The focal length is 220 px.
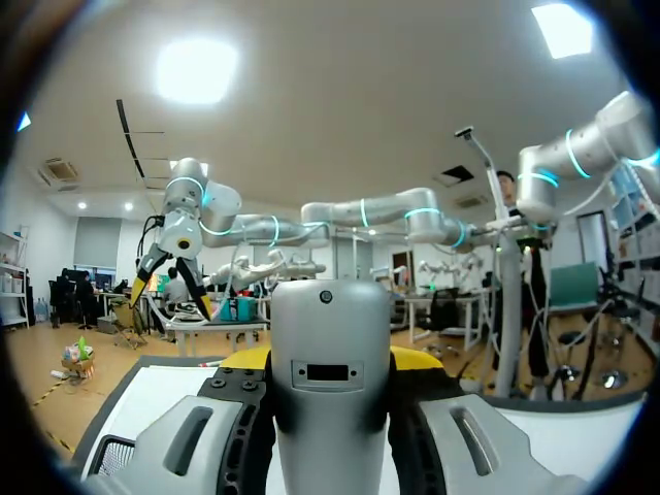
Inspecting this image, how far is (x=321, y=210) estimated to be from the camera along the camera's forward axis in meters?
0.806

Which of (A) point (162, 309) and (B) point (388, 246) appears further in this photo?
(B) point (388, 246)

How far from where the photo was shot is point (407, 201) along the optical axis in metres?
0.689

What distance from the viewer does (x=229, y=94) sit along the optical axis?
1.411 metres

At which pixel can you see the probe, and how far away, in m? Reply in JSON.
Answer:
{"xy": [330, 383], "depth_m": 0.069}

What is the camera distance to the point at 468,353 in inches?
86.30

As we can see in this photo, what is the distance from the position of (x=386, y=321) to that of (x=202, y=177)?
1.744 feet

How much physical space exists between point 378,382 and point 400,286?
539.4 centimetres

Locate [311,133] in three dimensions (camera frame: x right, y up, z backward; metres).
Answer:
(-0.262, 1.365, -2.170)

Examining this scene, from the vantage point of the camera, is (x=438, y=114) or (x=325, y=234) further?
(x=438, y=114)

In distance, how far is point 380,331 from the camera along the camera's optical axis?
0.078m

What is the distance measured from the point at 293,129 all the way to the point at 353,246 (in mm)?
3435

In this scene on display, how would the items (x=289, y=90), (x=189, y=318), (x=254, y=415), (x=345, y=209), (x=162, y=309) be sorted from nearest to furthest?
(x=254, y=415) < (x=345, y=209) < (x=189, y=318) < (x=289, y=90) < (x=162, y=309)

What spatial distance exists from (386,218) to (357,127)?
5.970 ft

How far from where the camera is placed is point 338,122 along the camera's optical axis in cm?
199.3

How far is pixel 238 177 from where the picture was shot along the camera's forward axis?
9.888ft

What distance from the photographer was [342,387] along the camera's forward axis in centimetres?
6.9

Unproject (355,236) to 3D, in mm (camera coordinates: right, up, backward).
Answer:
(474, 442, -5173)
